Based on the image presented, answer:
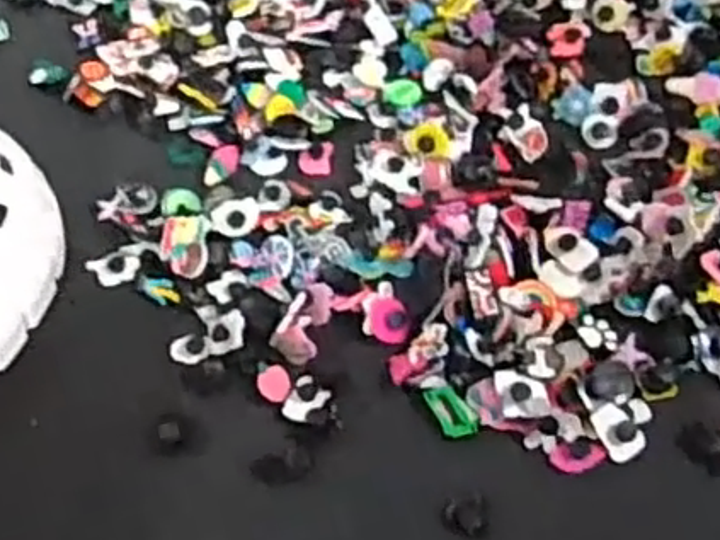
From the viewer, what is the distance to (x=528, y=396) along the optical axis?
1.708 feet

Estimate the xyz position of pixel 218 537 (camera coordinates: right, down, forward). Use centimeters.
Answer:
(-7.3, 13.9, 50.4)

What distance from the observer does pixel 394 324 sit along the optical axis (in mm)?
565

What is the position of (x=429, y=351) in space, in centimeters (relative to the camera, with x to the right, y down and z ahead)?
(3.9, 4.6, 54.7)

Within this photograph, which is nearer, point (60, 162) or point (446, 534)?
point (446, 534)

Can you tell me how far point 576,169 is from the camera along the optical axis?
2.041 ft

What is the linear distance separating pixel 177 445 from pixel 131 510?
0.042 meters

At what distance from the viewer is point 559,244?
578mm

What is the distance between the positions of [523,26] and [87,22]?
12.41 inches

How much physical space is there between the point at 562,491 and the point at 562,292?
0.395 ft

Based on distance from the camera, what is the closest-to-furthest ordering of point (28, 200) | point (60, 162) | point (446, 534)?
point (446, 534) < point (28, 200) < point (60, 162)

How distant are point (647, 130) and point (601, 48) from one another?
76mm

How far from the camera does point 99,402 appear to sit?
0.563 meters

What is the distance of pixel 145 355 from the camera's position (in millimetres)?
578

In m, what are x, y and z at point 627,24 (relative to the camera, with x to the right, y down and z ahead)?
(0.186, -0.168, 0.704)

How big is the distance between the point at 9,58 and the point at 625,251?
1.516 ft

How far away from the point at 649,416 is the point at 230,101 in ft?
1.147

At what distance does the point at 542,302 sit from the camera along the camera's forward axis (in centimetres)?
55.5

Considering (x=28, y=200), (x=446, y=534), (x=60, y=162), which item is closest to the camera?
(x=446, y=534)

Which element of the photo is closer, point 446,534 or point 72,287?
point 446,534

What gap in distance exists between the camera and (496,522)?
504 mm

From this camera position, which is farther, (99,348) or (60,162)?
(60,162)

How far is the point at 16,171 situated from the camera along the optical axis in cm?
56.6
